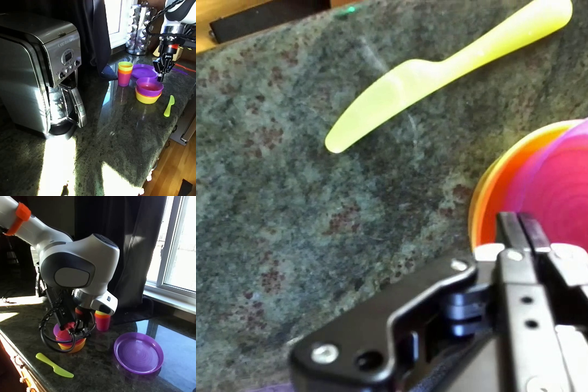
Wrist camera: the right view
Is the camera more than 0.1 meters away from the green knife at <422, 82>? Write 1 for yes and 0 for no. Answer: 1
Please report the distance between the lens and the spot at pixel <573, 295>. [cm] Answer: 10.0 centimeters
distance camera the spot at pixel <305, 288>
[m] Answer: 0.246 meters
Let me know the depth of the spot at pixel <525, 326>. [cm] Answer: 8.4 centimeters
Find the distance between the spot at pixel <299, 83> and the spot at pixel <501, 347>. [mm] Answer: 193 millimeters
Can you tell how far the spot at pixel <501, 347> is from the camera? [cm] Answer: 8.0 centimeters
